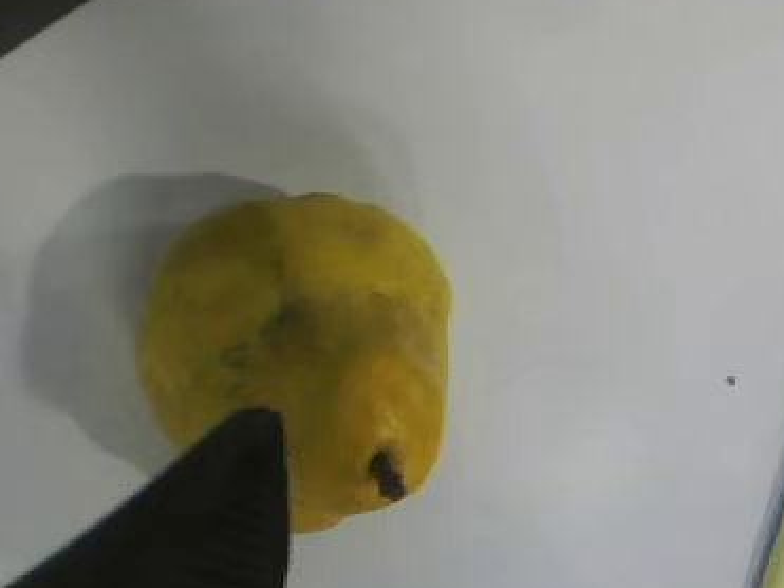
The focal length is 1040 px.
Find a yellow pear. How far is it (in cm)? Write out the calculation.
Pixel: (303, 307)
Endpoints: (139, 354), (447, 370)
Size in pixels = √((447 - 139)² + (370 - 354)²) = 308 px
Physical size ≈ 6.3 cm
Distance = focal length × physical size / size in pixels = 1040 × 6.3 / 308 = 21.3 cm
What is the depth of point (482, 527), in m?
0.278
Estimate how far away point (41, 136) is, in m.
0.238
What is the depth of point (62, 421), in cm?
23.5
